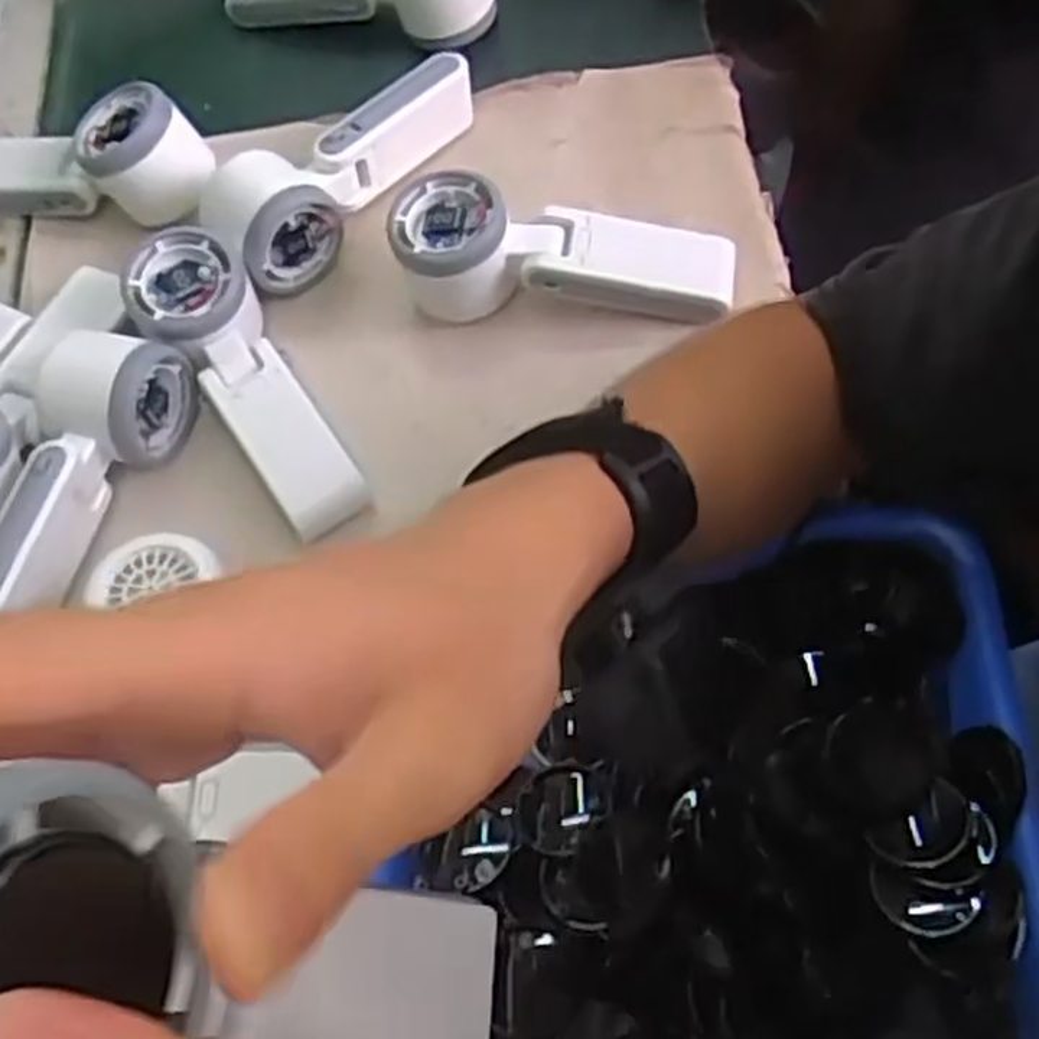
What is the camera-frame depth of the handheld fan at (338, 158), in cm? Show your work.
Edge pixels: (238, 254), (460, 53)
Real size parallel to the image plane ≈ 16.1 cm
Apparent size = √((460 − 238)² + (254 − 53)²) = 299 px
Focal length ≈ 1060 px
Distance from the camera = focal length × real size ÷ apparent size = 1060 × 16.1 ÷ 299 = 57.1 cm
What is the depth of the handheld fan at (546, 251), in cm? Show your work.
Edge pixels: (390, 247), (734, 247)
Real size parallel to the image plane ≈ 17.0 cm
Apparent size = 734 − 390 = 344 px
Distance from the camera = focal length × real size ÷ apparent size = 1060 × 17.0 ÷ 344 = 52.4 cm
